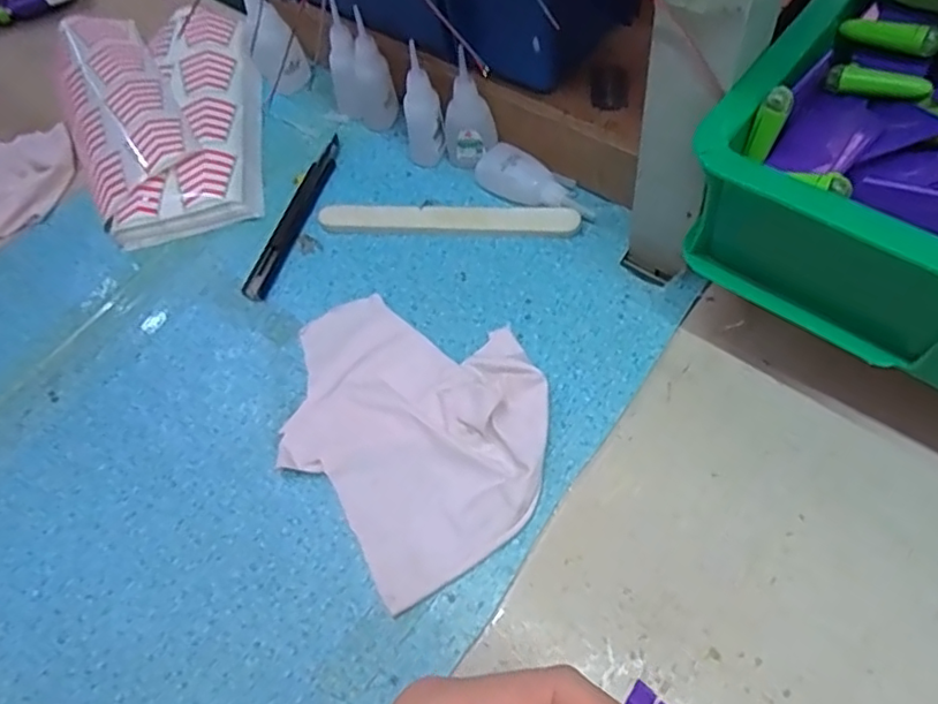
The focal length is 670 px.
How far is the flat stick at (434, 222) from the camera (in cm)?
44.8
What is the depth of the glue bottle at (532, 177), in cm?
45.2
